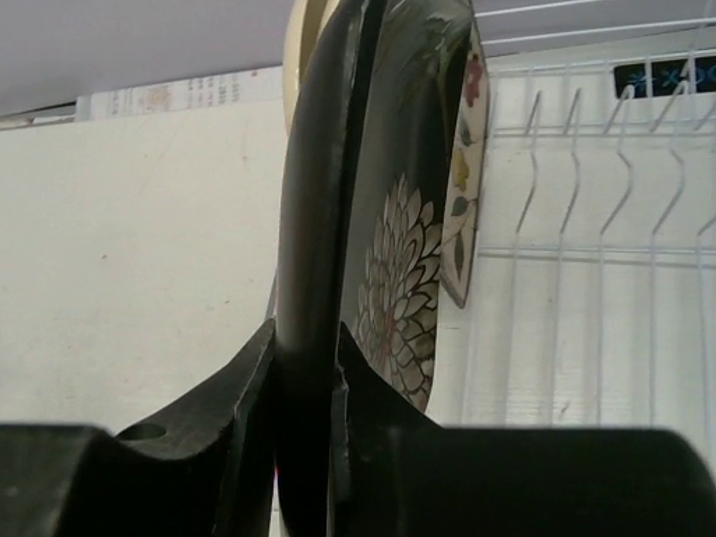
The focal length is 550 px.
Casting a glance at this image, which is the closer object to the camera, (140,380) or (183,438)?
(183,438)

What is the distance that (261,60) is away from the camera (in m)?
0.577

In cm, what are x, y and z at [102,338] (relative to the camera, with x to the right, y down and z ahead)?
(-24.4, 6.7, 50.9)

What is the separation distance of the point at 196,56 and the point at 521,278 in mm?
406

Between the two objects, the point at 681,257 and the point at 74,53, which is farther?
the point at 74,53

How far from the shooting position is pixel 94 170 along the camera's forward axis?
58.3 cm

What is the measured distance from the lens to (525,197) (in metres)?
0.453

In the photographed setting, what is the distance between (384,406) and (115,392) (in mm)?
468

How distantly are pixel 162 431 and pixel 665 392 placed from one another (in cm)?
39.6

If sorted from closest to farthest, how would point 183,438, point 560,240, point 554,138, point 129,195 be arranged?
point 183,438 → point 560,240 → point 554,138 → point 129,195

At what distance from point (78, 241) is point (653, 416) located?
1.767 feet

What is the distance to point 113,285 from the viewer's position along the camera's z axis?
52.6 centimetres

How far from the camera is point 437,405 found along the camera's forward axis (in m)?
0.417

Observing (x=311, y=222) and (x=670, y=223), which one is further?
(x=670, y=223)

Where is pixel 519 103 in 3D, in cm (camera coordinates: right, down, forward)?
(14.0, -14.3, 48.2)

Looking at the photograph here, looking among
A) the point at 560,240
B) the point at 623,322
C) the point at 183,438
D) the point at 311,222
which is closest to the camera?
the point at 183,438

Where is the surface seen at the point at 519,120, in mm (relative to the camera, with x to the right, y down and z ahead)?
(139, -127, 477)

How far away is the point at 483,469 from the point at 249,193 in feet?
1.667

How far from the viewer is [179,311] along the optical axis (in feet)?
1.634

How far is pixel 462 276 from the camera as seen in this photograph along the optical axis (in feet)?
1.347

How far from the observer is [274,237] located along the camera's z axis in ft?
1.635

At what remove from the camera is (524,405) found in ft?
1.319
